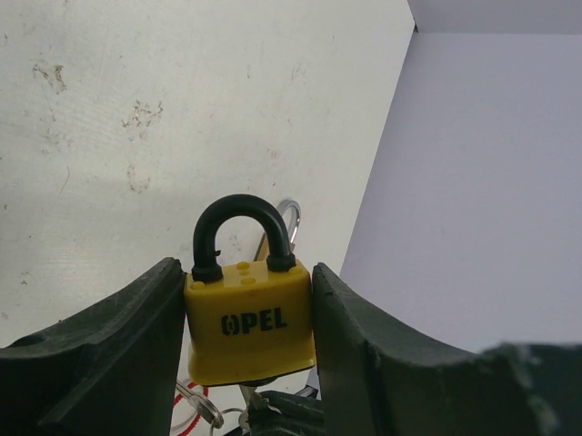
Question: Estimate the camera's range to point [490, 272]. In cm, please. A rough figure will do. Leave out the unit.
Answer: 68

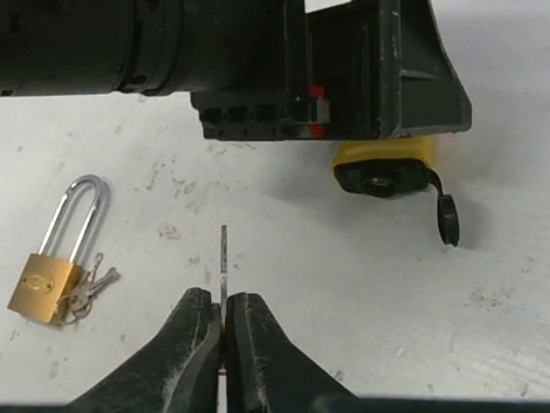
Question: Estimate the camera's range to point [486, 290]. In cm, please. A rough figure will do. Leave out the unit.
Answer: 27

